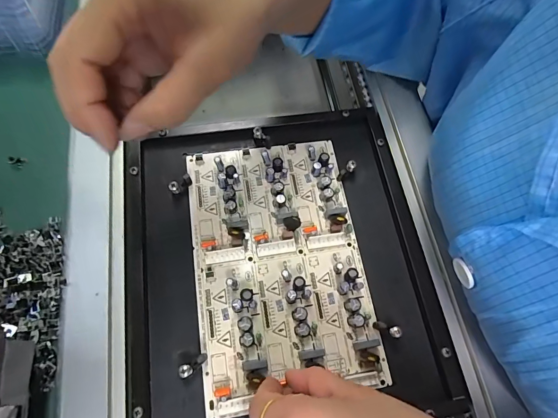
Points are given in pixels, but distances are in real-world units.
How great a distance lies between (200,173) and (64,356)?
171mm

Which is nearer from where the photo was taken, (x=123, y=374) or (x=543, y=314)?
(x=543, y=314)

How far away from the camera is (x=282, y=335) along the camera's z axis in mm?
264

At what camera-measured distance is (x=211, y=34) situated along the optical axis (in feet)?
0.54

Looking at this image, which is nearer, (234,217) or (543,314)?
(543,314)

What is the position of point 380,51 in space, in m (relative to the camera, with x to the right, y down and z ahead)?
(0.093, -0.145, 0.311)

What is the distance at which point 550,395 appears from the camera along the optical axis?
0.19 meters

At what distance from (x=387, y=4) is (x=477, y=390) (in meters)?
0.30

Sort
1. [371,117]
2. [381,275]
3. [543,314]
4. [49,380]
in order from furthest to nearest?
1. [371,117]
2. [381,275]
3. [49,380]
4. [543,314]

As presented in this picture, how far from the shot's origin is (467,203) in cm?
21.8

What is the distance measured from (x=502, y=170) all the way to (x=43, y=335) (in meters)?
0.32

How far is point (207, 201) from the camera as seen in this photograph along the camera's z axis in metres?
0.30

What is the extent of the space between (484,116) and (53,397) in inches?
13.35

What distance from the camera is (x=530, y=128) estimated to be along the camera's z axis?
0.19m

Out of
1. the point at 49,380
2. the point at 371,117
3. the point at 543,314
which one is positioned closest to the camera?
the point at 543,314

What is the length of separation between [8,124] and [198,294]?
9.61 inches

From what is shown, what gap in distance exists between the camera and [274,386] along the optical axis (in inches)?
8.63

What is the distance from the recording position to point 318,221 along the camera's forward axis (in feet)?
0.98

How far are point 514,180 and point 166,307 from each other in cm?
24.7

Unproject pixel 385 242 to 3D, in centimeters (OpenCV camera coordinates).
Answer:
(9.4, 3.0, 30.4)

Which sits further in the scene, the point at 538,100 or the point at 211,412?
the point at 211,412

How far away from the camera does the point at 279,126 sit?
32.0cm

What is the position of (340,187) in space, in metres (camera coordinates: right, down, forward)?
(0.056, -0.020, 0.311)
